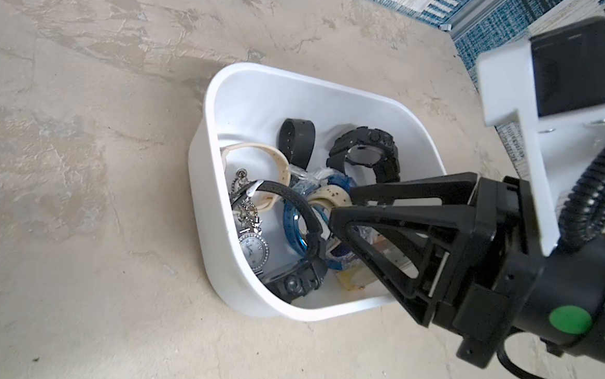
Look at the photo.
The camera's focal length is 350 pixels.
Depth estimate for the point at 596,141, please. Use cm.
16.8
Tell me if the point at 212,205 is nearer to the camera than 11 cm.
nope
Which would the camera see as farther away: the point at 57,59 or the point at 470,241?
point at 57,59
